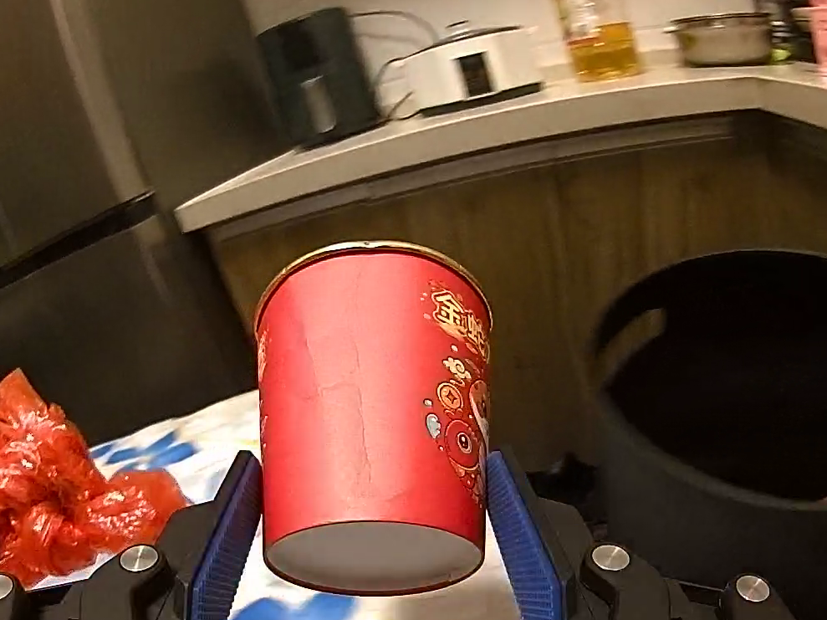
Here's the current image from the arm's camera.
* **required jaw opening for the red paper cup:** 57 mm.
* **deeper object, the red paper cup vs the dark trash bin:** The dark trash bin.
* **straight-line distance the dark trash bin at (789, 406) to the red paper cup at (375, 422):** 349 mm.
